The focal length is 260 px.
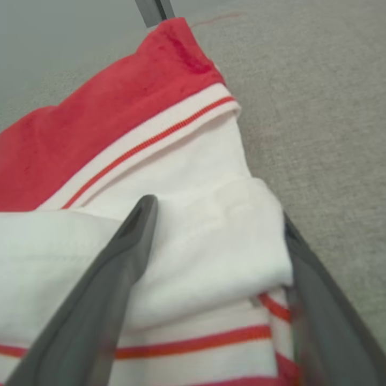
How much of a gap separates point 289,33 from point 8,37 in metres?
0.630

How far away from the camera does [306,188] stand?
0.103 meters

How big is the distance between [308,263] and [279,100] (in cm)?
9.5

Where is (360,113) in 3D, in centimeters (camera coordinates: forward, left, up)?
(11.6, -7.8, 3.7)

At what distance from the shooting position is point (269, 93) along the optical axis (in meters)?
0.141

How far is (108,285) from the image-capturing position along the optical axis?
0.070 meters

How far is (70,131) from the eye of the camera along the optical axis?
133 mm

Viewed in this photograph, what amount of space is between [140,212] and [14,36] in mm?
671

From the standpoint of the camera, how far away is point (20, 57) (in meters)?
0.589

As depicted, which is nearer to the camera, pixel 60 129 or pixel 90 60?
pixel 60 129

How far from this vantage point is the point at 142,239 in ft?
0.279

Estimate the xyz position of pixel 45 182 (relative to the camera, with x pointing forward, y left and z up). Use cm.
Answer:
(12.7, 6.9, 0.5)

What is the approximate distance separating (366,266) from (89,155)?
119 millimetres

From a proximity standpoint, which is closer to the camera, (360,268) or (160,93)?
(360,268)

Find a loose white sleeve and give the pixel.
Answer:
(30, 258)

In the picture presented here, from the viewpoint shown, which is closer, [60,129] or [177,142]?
[177,142]

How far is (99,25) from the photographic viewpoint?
54.2 cm

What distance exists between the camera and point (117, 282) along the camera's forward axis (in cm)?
7.3
